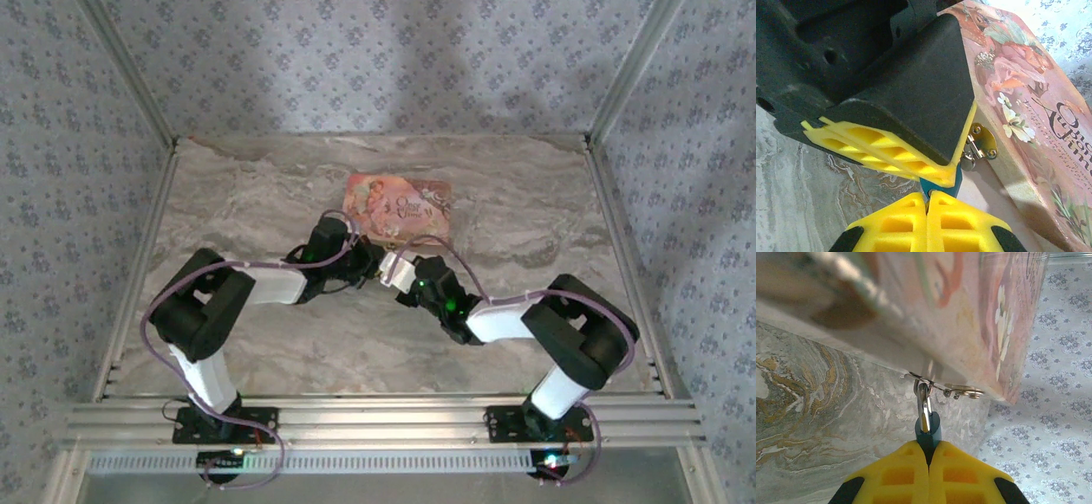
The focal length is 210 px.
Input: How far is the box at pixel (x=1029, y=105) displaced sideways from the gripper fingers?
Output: Right 7 cm.
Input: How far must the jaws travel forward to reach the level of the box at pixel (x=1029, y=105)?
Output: Approx. 7 cm.
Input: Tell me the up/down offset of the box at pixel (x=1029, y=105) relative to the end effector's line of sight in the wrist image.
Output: Up 2 cm.
